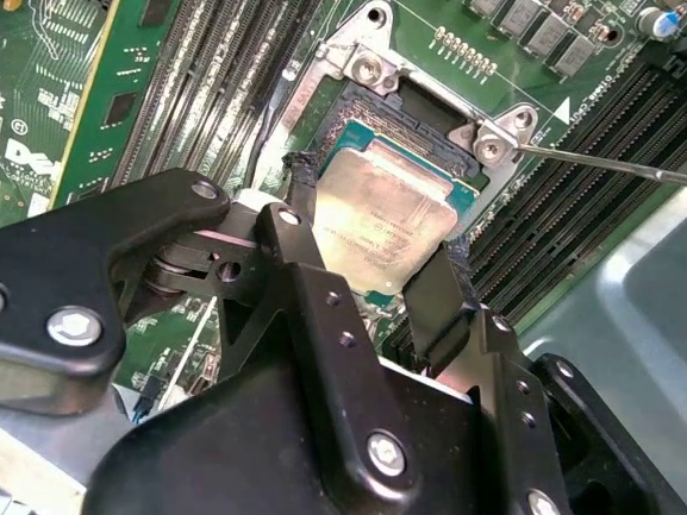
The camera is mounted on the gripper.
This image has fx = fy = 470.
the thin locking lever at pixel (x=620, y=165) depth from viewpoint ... 11.3 cm
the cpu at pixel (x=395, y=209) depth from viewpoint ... 14.2 cm
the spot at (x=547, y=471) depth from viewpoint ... 7.5 cm
